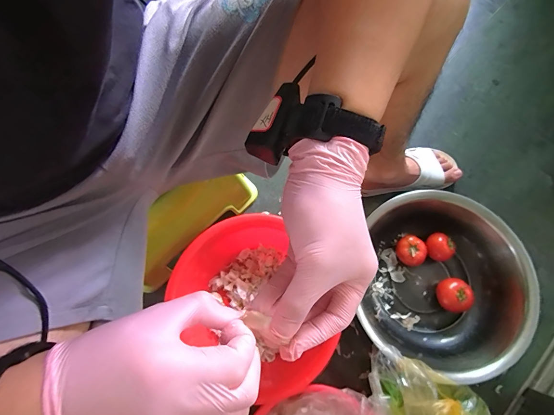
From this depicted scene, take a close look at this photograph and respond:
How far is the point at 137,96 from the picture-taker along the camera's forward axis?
34.7cm

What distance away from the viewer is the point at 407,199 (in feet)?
2.232

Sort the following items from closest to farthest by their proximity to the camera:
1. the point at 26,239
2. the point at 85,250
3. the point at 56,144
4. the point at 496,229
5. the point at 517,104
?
the point at 56,144, the point at 26,239, the point at 85,250, the point at 496,229, the point at 517,104

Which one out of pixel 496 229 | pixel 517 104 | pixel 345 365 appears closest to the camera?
pixel 496 229

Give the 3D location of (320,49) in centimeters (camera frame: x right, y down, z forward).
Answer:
(3.7, -13.4, 26.1)

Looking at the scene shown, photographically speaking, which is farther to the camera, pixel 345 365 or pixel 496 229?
pixel 345 365

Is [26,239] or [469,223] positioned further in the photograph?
[469,223]

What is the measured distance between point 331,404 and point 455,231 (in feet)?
1.498

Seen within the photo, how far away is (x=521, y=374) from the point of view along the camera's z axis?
70.7 centimetres

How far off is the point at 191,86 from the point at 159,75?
0.119 ft

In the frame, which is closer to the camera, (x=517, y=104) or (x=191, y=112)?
(x=191, y=112)

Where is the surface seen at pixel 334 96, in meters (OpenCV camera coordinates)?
(0.042, -0.082, 0.227)

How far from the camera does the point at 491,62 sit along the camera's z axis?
881 millimetres

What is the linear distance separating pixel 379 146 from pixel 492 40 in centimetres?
100.1

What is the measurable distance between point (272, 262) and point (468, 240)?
0.451 metres

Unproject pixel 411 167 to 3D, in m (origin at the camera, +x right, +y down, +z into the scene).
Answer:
(0.319, -0.094, 0.726)

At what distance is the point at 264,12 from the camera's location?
0.319 meters

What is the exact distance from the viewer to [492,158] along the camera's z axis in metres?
0.812

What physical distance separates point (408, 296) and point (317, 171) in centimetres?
61.6

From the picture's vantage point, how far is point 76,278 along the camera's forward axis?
0.384 metres

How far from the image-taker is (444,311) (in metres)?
0.709

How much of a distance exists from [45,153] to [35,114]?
0.041 metres

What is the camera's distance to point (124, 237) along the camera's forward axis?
426 millimetres
